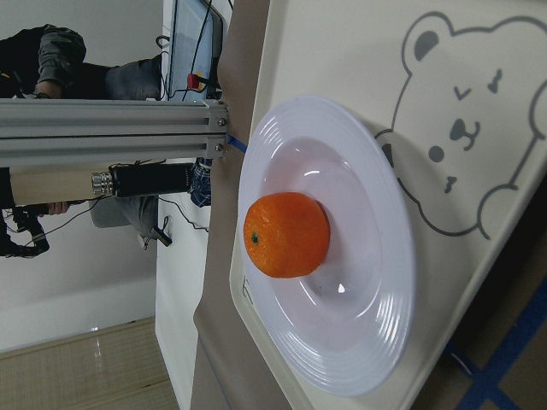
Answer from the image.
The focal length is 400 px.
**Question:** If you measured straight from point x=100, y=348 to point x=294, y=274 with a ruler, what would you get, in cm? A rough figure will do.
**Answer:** 216

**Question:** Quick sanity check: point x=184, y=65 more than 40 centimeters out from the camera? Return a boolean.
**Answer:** True

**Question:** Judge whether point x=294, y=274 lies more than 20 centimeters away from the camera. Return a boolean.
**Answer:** True

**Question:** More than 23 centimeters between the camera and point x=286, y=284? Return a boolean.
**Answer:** True

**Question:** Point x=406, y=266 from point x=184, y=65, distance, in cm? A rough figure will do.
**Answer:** 76

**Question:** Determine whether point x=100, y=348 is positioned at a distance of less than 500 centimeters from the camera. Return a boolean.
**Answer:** True

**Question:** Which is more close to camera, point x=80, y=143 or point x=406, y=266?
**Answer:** point x=406, y=266

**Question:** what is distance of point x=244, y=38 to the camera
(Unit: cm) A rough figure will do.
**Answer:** 42

